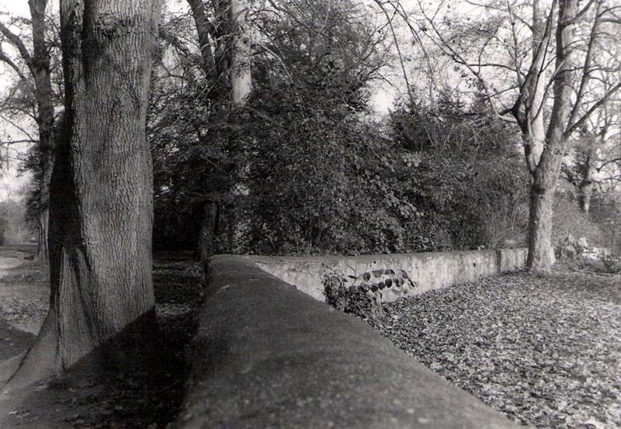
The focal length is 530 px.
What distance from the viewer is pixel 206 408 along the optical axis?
1.52 m

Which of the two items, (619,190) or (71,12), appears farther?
(619,190)

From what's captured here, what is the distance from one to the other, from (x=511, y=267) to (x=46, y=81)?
15.3 metres

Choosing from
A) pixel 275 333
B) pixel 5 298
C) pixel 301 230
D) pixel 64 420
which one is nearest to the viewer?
pixel 275 333

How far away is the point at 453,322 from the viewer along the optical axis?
685cm

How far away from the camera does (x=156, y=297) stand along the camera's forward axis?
31.2ft

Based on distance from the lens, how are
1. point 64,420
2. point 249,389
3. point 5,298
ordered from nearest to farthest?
point 249,389, point 64,420, point 5,298

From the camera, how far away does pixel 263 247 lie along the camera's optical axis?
8.26 meters

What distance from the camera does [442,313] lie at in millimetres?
7445

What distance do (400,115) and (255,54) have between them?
12.8ft

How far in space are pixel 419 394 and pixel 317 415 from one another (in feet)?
0.87

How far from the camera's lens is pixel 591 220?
69.7 feet

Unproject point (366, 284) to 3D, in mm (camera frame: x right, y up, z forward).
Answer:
(815, -1012, 7676)

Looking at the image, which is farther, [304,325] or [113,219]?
[113,219]

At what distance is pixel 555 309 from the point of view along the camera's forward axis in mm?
7777

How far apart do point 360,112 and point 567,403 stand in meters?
6.34

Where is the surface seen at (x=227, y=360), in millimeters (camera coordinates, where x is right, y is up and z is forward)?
(-299, -524, 1900)

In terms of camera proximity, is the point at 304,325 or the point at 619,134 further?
the point at 619,134

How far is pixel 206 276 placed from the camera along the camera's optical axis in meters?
5.55

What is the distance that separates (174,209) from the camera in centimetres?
1314

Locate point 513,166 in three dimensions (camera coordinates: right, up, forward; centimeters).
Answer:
(557, 132, 1453)

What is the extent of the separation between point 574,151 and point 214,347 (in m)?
28.6

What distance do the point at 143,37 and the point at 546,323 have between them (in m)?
5.78
